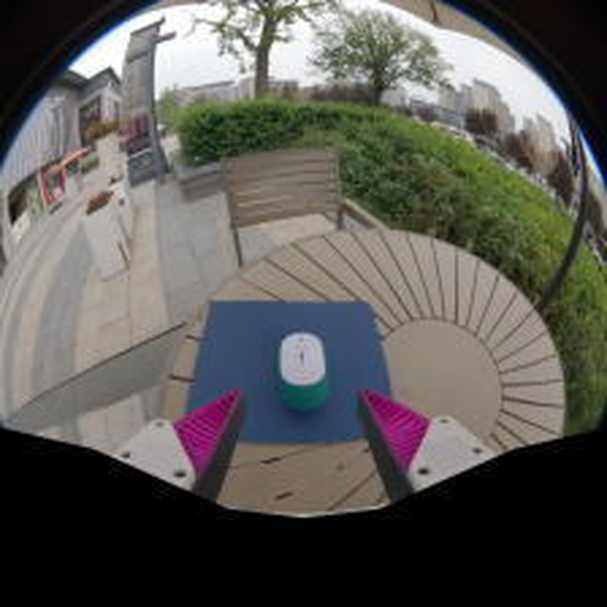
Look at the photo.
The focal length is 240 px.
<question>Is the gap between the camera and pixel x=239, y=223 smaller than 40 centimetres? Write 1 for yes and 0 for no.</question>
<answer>0</answer>
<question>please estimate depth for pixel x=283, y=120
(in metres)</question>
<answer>2.493 metres</answer>
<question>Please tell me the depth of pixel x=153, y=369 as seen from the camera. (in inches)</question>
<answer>40.3 inches</answer>
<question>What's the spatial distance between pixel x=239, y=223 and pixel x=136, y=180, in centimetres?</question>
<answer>420.5 centimetres</answer>
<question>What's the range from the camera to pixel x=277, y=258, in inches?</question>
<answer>17.8 inches</answer>
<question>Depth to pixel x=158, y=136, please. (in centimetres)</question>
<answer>265.4 centimetres</answer>
